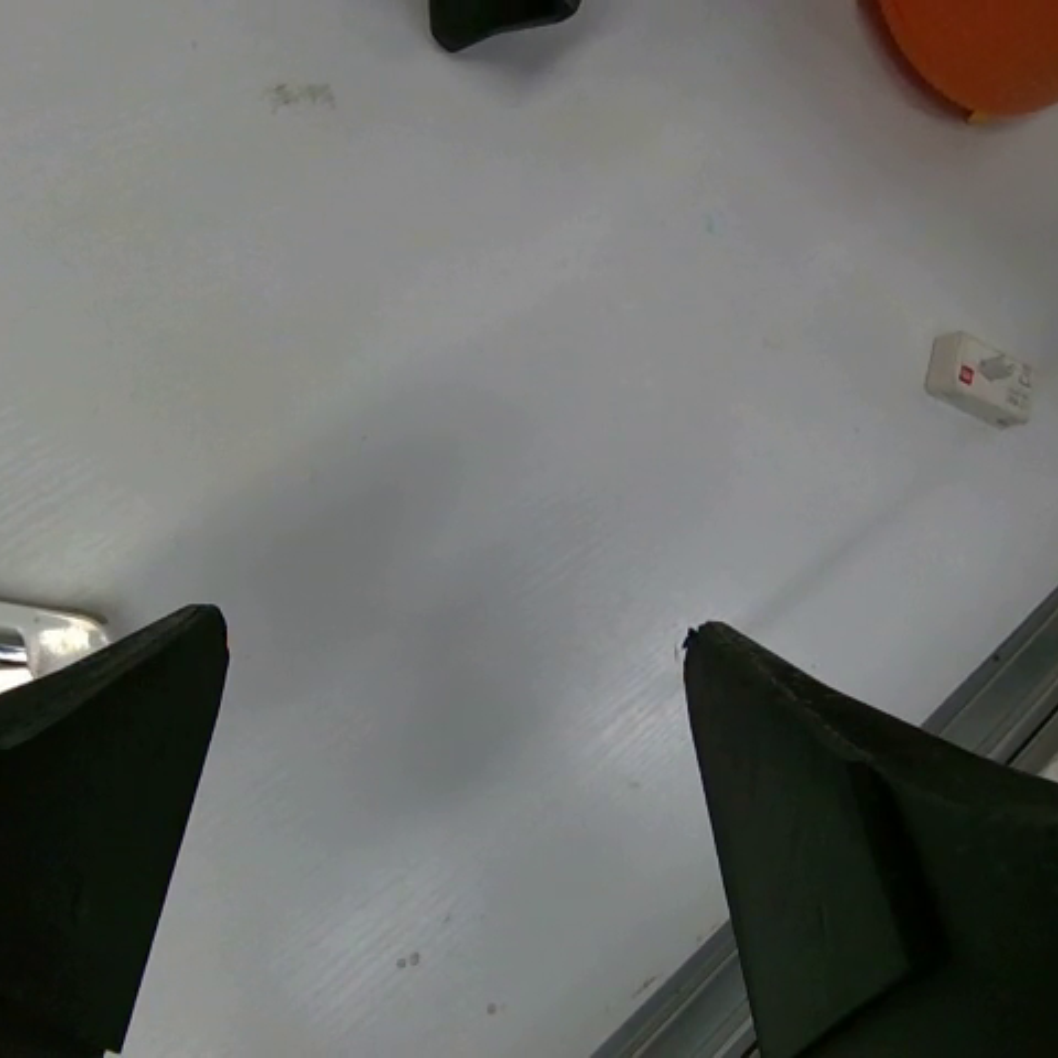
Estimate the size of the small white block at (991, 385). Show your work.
Real size ≈ 5.8 cm
Opposite edges: (931, 353), (1030, 406)
Size in pixels = √((1030 - 931)² + (406 - 353)²) = 112 px
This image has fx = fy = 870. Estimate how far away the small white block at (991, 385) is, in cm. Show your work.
Distance = focal length · real size / size in pixels = 870 · 5.8 / 112 = 45.1 cm
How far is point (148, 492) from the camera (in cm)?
30.8
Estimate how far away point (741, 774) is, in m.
0.12
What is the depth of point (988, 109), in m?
0.43
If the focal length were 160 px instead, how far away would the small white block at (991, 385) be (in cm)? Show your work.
Distance = focal length · real size / size in pixels = 160 · 5.8 / 112 = 8.3 cm
